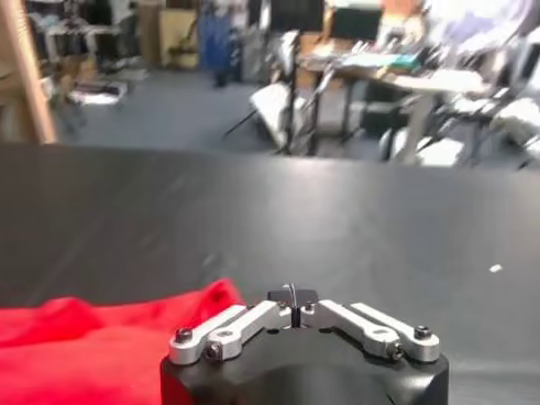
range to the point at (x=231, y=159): 0.504 m
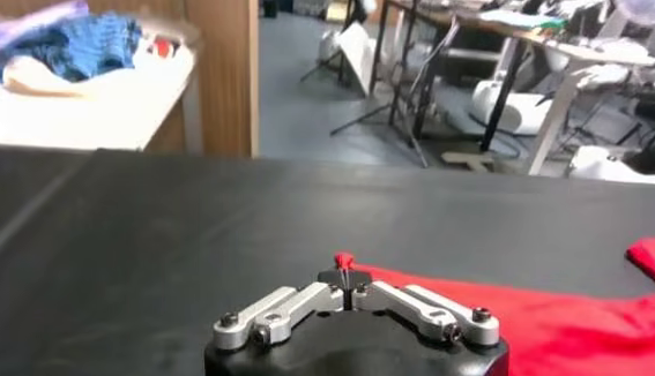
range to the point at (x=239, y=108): 0.896 m
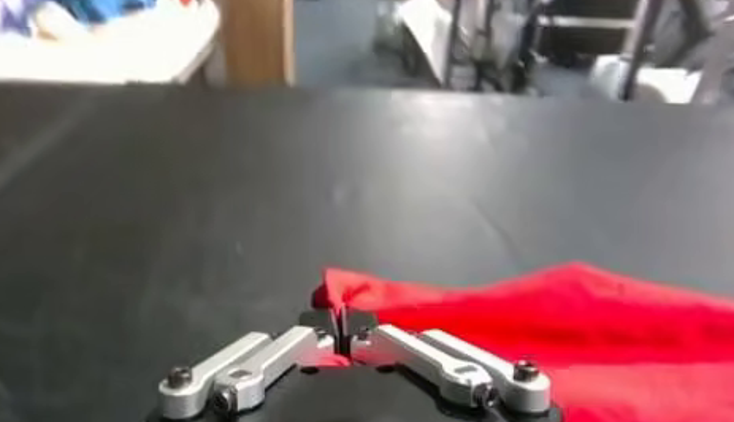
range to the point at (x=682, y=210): 0.387 m
